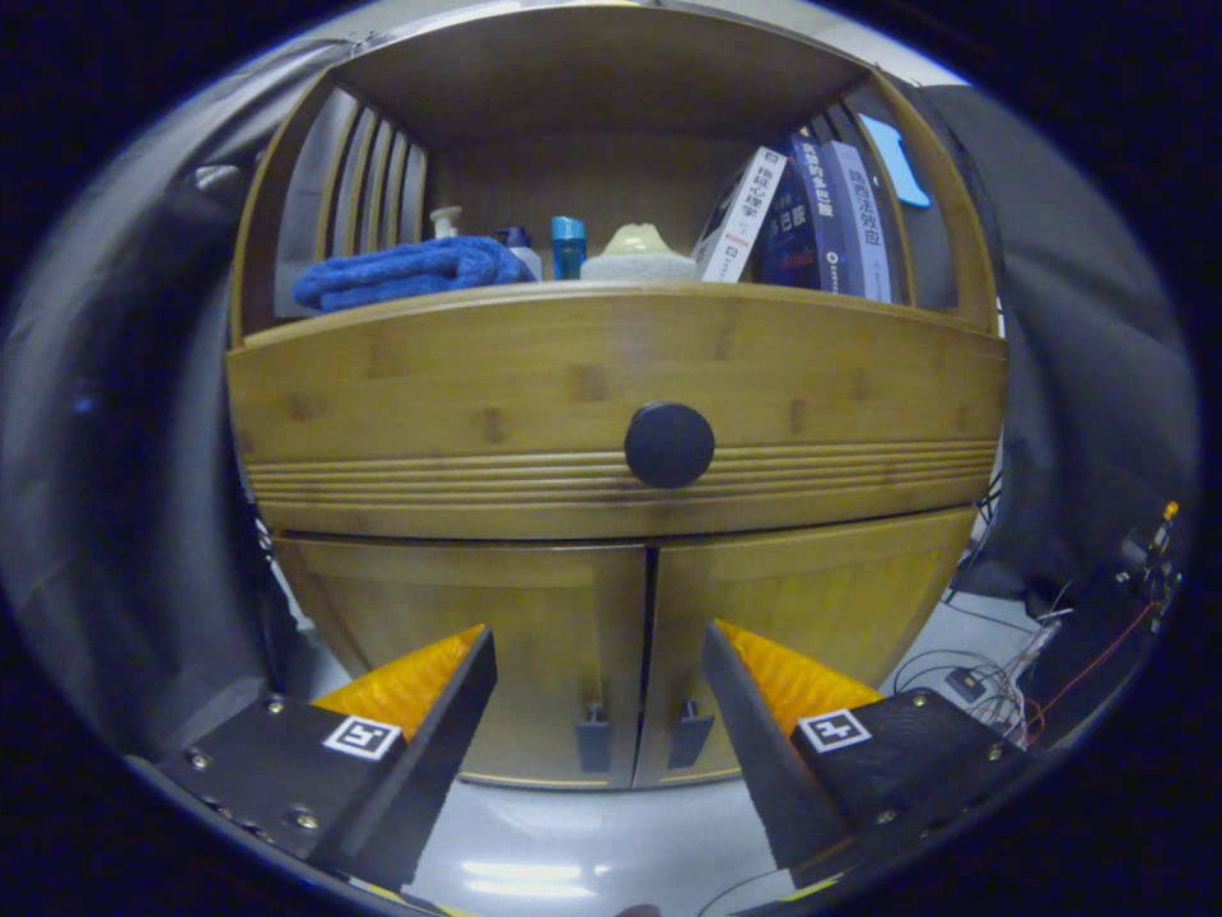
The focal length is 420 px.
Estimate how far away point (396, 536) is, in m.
0.23
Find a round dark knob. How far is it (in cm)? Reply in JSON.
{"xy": [668, 434], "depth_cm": 17.5}
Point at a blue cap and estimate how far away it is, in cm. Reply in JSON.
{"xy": [567, 227], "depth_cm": 40.0}
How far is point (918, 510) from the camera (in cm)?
24.0
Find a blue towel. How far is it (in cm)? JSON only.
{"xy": [458, 263], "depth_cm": 23.5}
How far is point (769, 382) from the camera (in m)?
0.20
